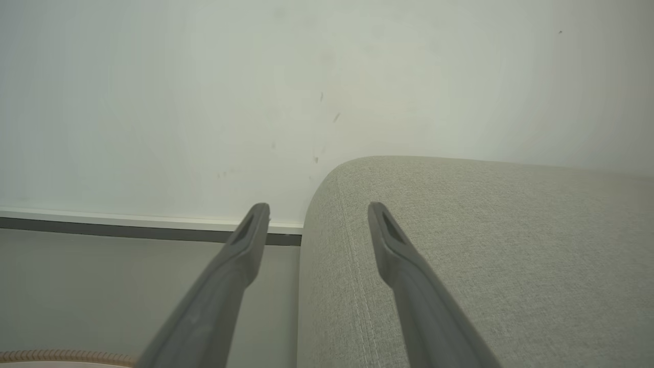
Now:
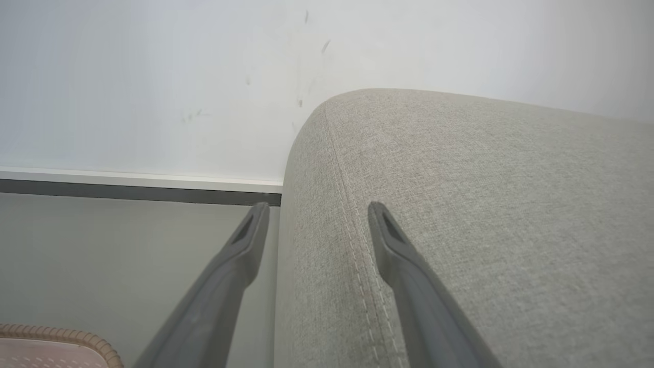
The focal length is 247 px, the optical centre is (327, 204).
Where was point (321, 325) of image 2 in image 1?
[334, 352]
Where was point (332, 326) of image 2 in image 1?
[341, 353]
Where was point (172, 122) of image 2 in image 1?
[211, 177]
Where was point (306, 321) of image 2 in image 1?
[324, 349]
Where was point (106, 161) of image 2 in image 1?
[153, 208]
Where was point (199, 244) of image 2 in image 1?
hidden
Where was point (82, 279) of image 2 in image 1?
[130, 311]
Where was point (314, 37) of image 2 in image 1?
[329, 111]
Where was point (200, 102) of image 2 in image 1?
[235, 162]
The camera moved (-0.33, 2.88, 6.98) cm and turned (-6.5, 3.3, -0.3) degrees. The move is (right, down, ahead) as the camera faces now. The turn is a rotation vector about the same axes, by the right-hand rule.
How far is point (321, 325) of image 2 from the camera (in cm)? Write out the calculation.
In image 1: (334, 352)
Lens distortion: small
Corrected for the turn = (334, 352) rotated by (6.5, -3.3, 0.3) degrees = (319, 316)
Parallax in y = 316 - 325 = -9 px, too small to triangulate
Depth by eye: about 12.0 cm
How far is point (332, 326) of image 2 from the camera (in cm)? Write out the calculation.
In image 1: (341, 353)
Lens distortion: small
Corrected for the turn = (341, 353) rotated by (6.5, -3.3, 0.3) degrees = (326, 317)
Parallax in y = 317 - 326 = -9 px, too small to triangulate
Depth by eye: about 11.4 cm
